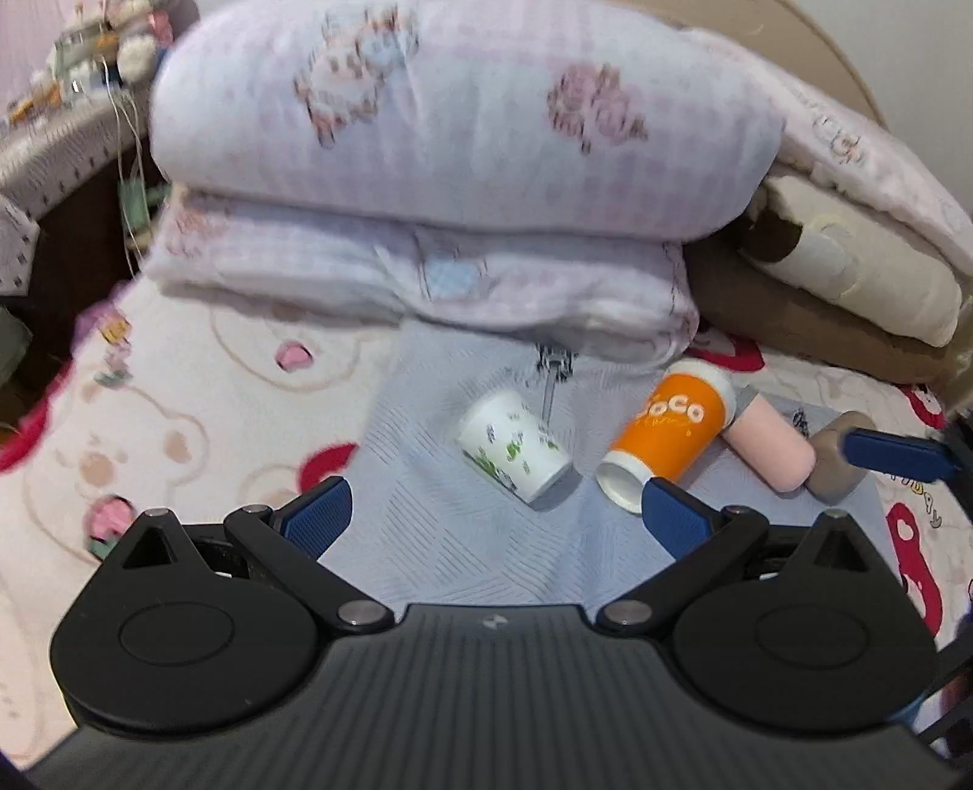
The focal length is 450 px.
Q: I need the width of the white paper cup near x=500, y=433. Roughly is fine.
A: I'd put it at 62 mm.
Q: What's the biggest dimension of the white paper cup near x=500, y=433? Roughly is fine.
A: Estimated 87 mm.
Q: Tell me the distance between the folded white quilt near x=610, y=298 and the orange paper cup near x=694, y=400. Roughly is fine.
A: Roughly 133 mm in a straight line.
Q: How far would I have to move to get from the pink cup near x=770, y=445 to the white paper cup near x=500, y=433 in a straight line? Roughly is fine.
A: Just about 274 mm.
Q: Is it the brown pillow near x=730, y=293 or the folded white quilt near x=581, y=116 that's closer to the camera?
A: Should be the folded white quilt.
